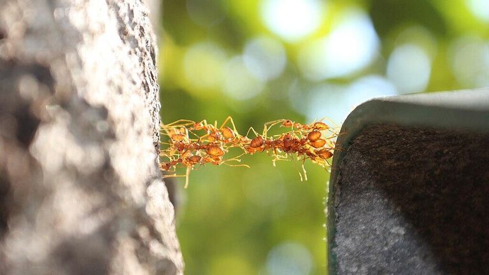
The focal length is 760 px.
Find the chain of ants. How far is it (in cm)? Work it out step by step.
Location: (228, 138)
Edge pixels: (160, 152), (334, 139)
Apparent span = √((334 − 160)² + (152 − 139)²) = 174 px
Real span ≈ 2.7 cm
Depth = focal length × real span ÷ apparent span = 760 × 2.7 ÷ 174 = 11.8 cm
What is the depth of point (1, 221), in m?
0.09
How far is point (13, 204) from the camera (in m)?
0.09
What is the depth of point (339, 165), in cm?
10.1
